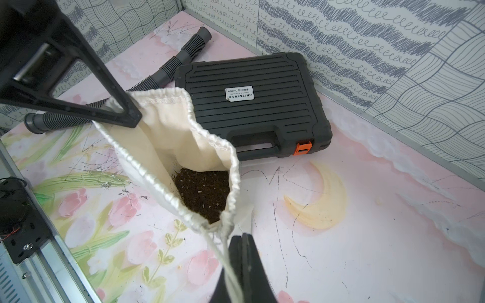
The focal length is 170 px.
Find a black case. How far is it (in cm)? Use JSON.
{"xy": [283, 119], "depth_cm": 40.1}
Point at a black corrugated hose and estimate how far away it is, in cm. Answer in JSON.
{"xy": [39, 122], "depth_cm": 44.7}
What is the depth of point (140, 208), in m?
0.401
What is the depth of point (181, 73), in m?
0.456
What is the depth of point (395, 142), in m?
0.460
